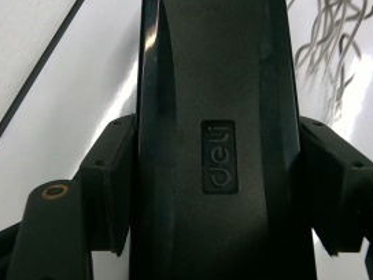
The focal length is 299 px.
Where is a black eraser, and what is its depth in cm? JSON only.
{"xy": [216, 124], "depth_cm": 8.0}
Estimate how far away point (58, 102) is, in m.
0.125
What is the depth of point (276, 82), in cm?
8.3
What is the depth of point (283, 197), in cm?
7.5
